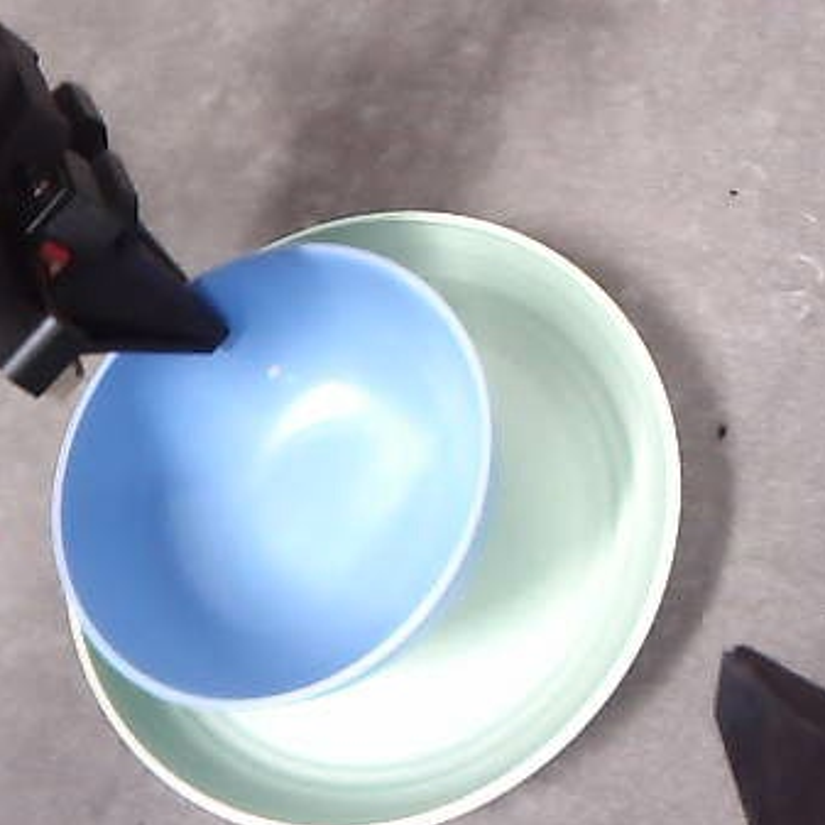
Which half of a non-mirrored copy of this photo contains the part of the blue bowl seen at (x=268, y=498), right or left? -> Left
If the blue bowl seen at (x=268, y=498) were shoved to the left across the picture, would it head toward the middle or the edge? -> The edge
